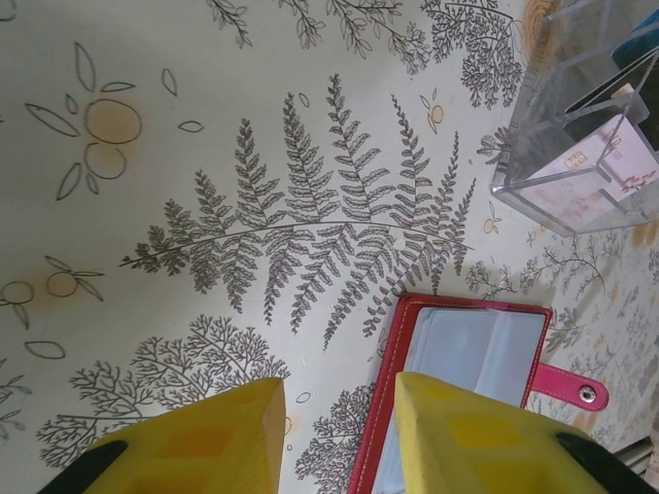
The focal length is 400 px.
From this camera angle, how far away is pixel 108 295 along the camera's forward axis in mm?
109

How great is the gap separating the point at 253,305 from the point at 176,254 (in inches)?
1.28

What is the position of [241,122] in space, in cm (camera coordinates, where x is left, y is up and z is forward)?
(2.8, 3.8, 12.1)

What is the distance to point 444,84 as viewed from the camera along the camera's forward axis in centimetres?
17.1

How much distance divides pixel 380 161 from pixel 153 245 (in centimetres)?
8.9

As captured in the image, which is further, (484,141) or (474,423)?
(484,141)

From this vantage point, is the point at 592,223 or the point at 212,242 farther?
the point at 592,223

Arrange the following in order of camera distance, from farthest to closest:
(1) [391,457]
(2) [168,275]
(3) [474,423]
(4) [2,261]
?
1. (1) [391,457]
2. (2) [168,275]
3. (4) [2,261]
4. (3) [474,423]

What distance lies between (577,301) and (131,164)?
328 millimetres

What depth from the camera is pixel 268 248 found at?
0.447 ft

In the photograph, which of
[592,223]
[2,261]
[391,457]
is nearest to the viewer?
[2,261]

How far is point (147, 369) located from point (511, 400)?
23.2cm

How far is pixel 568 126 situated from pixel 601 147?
21 mm

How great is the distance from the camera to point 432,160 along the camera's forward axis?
177 millimetres

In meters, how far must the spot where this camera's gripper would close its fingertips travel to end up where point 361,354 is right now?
0.08

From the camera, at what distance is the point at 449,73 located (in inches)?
6.76

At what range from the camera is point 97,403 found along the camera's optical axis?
113mm

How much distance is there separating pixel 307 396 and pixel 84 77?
13.0 centimetres

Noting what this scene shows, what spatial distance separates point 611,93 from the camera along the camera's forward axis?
18.5cm

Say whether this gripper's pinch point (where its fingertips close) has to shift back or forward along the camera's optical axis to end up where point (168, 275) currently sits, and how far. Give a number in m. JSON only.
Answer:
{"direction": "forward", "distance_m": 0.024}

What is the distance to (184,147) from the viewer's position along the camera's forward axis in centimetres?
11.3

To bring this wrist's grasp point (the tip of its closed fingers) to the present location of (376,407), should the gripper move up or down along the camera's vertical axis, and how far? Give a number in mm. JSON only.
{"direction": "down", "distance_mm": 38}

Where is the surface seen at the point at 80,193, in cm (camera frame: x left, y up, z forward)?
(6.4, 1.4, 10.0)

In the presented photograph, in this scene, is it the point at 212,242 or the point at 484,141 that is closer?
the point at 212,242

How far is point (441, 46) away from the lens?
0.17 metres

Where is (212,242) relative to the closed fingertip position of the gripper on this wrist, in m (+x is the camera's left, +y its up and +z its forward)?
(0.039, 0.036, 0.030)

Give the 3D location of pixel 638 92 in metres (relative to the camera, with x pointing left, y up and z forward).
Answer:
(-0.145, 0.074, 0.189)
